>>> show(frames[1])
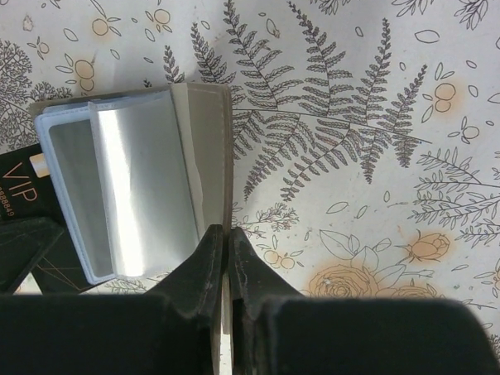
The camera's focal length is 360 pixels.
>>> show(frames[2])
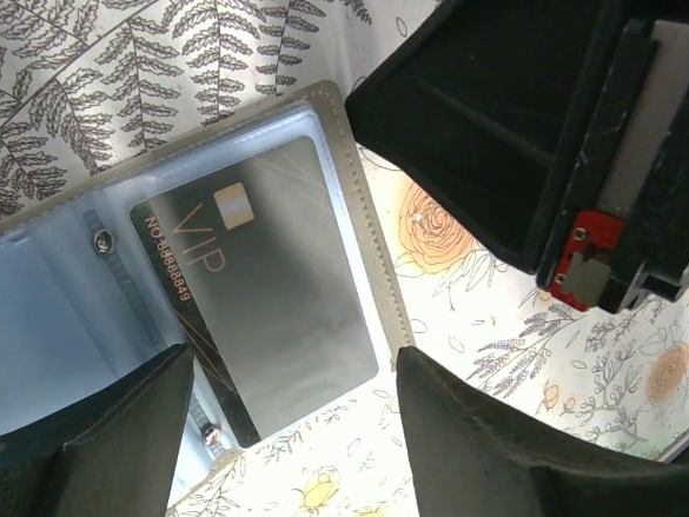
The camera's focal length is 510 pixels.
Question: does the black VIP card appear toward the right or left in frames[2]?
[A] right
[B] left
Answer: [B]

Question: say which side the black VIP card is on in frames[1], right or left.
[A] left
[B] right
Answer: [A]

